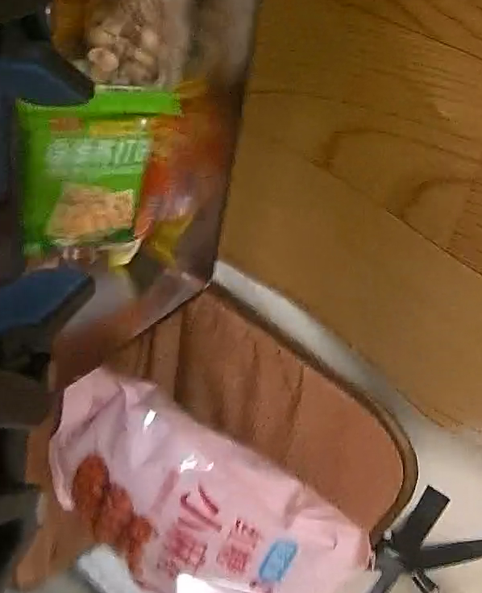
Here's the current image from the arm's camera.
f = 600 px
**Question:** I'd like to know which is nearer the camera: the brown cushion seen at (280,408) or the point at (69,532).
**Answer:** The brown cushion seen at (280,408).

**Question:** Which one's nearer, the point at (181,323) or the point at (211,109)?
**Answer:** The point at (211,109).

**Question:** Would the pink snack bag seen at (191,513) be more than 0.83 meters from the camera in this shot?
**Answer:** Nope.

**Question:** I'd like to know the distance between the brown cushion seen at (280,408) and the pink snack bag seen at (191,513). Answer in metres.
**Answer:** 0.089 meters.

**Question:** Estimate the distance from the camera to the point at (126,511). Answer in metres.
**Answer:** 0.383 meters.

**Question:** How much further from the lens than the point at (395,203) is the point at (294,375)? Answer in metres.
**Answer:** 0.091 meters.

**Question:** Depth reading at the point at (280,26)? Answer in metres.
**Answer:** 0.286 meters.

